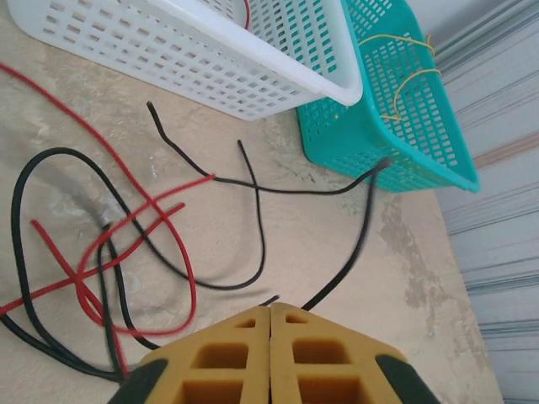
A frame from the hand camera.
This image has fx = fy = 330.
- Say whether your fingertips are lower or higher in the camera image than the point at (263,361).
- higher
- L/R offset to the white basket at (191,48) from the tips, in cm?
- 4.8 centimetres to the left
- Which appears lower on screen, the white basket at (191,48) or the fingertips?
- the fingertips
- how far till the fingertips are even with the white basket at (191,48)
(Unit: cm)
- 15.4 centimetres
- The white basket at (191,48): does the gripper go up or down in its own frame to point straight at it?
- up
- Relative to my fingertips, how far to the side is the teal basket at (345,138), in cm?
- 7.3 centimetres to the right
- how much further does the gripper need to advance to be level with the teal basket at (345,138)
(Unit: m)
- 0.238 metres
